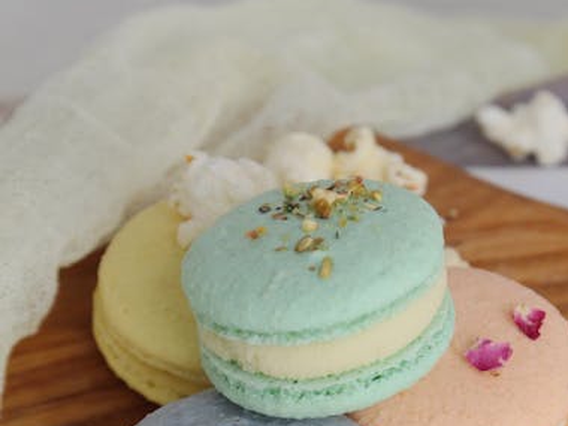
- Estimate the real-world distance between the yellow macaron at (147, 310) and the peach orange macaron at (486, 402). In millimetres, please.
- ~70 mm
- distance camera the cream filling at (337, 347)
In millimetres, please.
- ~334 mm
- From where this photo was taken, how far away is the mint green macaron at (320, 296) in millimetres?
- ~329 mm
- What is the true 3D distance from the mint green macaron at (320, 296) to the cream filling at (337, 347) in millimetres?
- ~10 mm
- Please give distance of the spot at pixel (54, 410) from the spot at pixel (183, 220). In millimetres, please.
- ~46 mm
